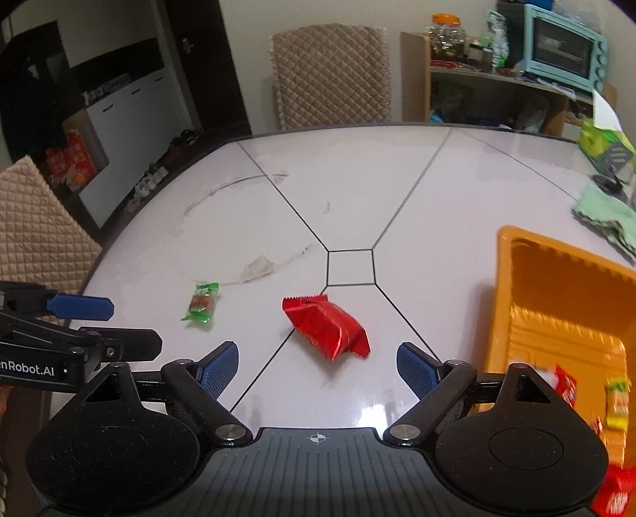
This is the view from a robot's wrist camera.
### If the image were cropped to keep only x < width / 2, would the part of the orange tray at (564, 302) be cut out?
Yes.

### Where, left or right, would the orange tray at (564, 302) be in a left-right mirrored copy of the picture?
Left.

